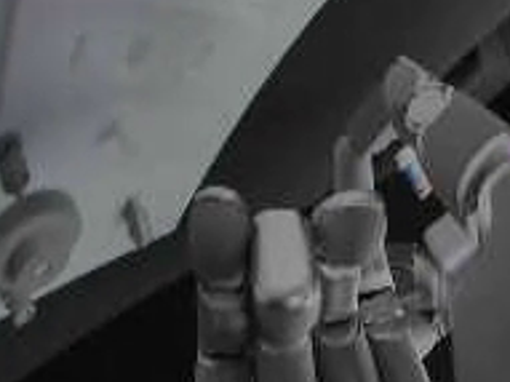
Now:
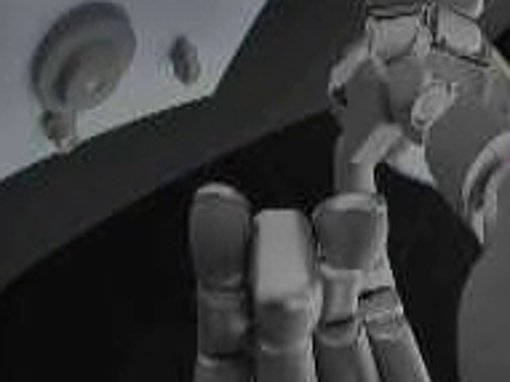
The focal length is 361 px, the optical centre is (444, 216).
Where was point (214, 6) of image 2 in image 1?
[163, 168]
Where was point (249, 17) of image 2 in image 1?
[204, 167]
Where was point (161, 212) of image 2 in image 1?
[134, 315]
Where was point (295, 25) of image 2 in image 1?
[256, 159]
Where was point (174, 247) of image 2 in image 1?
[148, 352]
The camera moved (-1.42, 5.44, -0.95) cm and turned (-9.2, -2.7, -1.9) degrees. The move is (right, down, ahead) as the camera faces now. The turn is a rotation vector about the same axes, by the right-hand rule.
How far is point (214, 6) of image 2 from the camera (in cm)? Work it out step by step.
Same point in image 1: (163, 168)
Lens distortion: too large to triangulate
Estimated depth: about 20.4 cm
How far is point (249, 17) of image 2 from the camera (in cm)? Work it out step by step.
Same point in image 1: (204, 167)
Lens distortion: too large to triangulate
Estimated depth: about 25.0 cm
